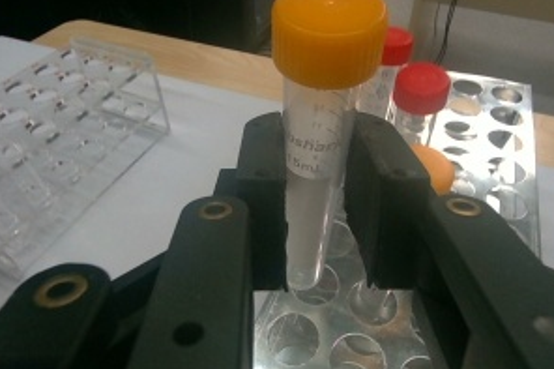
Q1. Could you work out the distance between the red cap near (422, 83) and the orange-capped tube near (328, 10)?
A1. 103mm

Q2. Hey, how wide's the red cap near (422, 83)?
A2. Roughly 19mm.

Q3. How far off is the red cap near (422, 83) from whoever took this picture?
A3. I'd say 156mm.

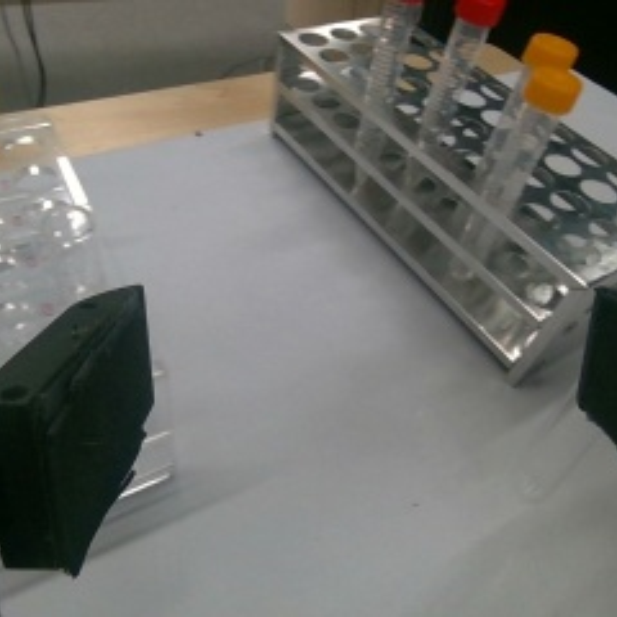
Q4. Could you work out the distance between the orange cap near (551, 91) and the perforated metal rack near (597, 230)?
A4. 68mm

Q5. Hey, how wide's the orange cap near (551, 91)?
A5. Roughly 20mm.

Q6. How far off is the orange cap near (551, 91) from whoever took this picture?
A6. I'd say 222mm.

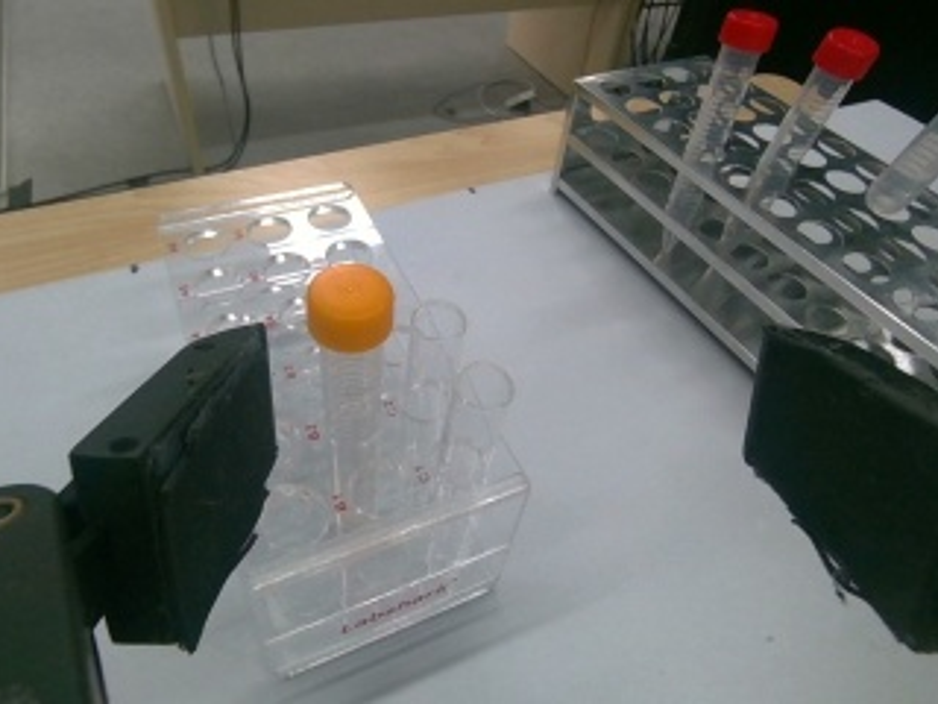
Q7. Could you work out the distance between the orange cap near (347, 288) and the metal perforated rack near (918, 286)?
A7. 233mm

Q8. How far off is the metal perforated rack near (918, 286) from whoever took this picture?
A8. I'd say 249mm.

